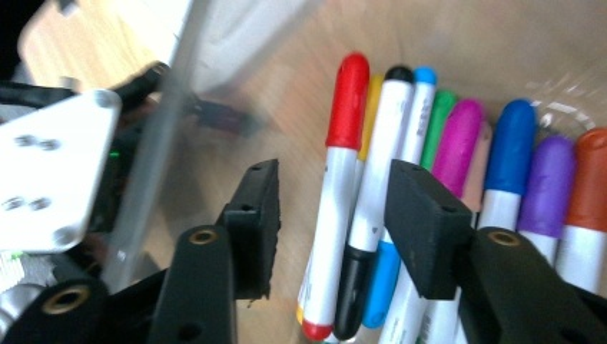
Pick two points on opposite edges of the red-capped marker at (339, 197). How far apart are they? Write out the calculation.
Physical size ~ 1.5 cm
Edges: (321, 194), (351, 199)
Apparent size = sqrt((351 - 321)**2 + (199 - 194)**2) = 30 px
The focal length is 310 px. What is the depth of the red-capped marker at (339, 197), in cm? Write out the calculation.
Distance from the camera = focal length * physical size / apparent size = 310 * 1.5 / 30 = 15.5 cm
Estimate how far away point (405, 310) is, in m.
0.15
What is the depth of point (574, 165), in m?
0.14
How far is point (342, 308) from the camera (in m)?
0.16
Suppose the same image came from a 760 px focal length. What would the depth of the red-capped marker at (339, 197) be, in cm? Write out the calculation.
Distance from the camera = focal length * physical size / apparent size = 760 * 1.5 / 30 = 38.0 cm
